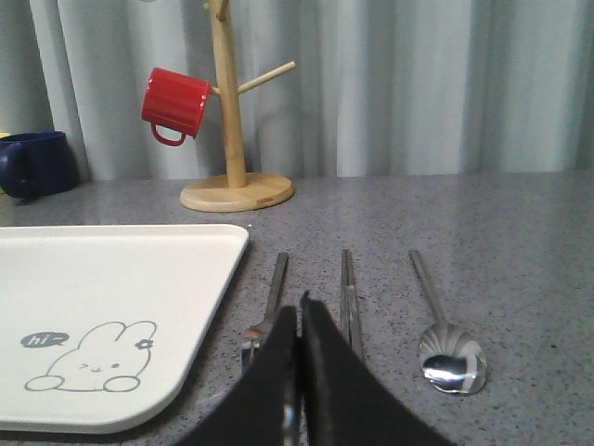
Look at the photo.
Can you tell me how I should move the hand, sideways, vertically and forward or back, to get to the spoon at pixel (451, 359)? (Unit: millimeters)
Right by 87 mm / down by 101 mm / forward by 122 mm.

How far left/right must the TCP travel to sit in line with the fork at pixel (275, 287)? (Unit: millimeters)
Left by 20 mm.

What lateral correction lines the TCP up with the tray at pixel (110, 278)? (Unit: millimeters)
Left by 161 mm.

Let me know the depth of the tray at pixel (110, 278). (Unit: millimeters)
392 mm.

With 500 mm more along my pointing direction, would I still be short of the fork at pixel (275, 287)? (yes/no)
No.

